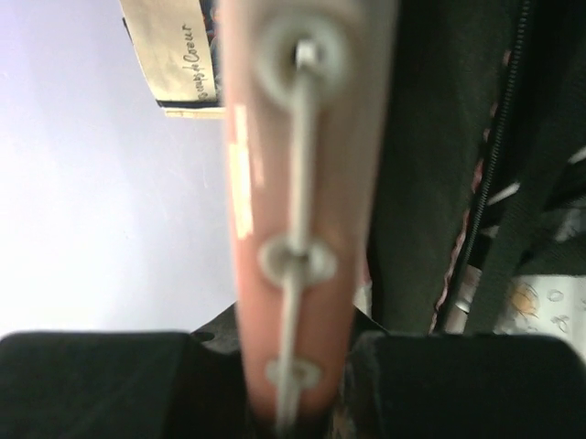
camera to pixel (x=106, y=155) distance pls
[cm] -> 77.8
Find the distance between pixel (x=103, y=277) and the camera. [cm] -> 81.7
Can you tell if pixel (x=523, y=277) is more than 9.7 cm away from the camera? True or false? -> True
